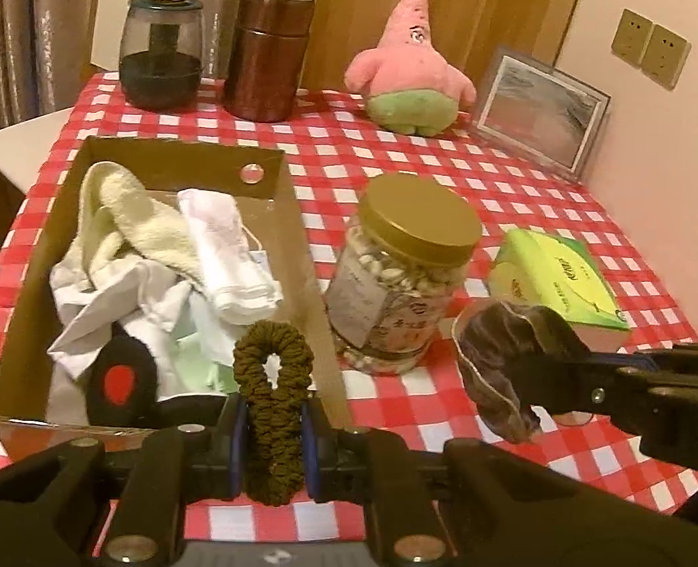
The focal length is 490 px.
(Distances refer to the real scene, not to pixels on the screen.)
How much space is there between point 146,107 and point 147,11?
5.57 inches

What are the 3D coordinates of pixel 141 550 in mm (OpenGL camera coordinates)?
(-27, -37, -56)

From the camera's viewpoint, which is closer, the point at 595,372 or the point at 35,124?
the point at 595,372

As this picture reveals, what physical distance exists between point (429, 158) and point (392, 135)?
0.072 meters

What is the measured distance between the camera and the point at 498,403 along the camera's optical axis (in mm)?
180

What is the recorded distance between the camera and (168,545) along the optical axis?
2.28 inches

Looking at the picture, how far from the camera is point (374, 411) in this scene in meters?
0.372

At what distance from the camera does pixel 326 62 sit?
79.6 cm

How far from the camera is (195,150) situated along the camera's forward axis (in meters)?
0.478

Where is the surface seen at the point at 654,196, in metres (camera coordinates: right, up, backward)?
(0.493, 0.136, -0.666)

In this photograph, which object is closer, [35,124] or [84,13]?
[35,124]

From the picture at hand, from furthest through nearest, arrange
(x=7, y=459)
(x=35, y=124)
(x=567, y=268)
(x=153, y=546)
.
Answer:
(x=35, y=124) → (x=567, y=268) → (x=7, y=459) → (x=153, y=546)

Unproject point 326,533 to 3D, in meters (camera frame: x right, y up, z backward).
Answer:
(-0.010, -0.159, -0.285)

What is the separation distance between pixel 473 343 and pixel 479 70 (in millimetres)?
825

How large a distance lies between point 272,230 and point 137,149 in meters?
0.164

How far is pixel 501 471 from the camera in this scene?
8.8 cm

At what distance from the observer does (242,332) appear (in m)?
0.339

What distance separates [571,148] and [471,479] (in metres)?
0.822

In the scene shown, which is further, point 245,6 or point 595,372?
point 245,6

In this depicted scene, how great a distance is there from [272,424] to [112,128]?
0.569 m

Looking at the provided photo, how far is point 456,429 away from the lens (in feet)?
1.232

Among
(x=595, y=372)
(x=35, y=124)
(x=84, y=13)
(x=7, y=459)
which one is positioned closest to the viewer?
(x=595, y=372)

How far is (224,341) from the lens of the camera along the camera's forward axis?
1.072ft
